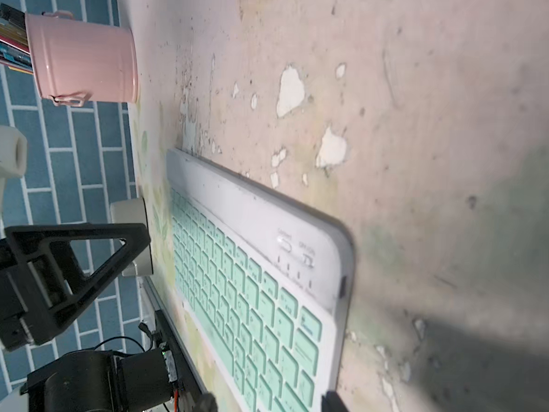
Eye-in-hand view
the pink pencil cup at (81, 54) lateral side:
Left.
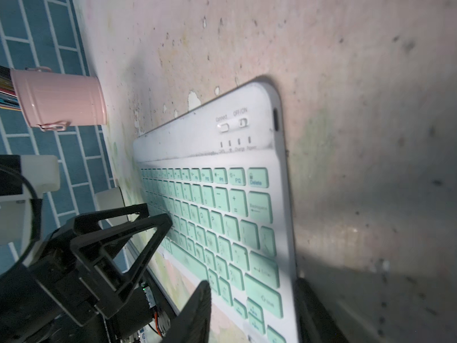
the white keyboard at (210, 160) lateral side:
Left.
